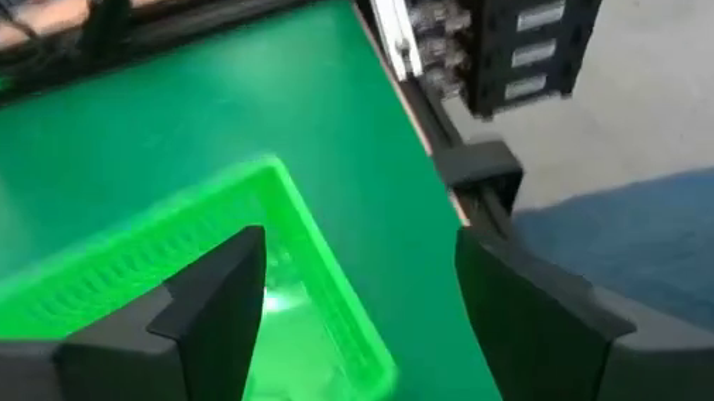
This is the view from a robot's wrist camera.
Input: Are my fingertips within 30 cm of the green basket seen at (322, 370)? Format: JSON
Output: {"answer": true}
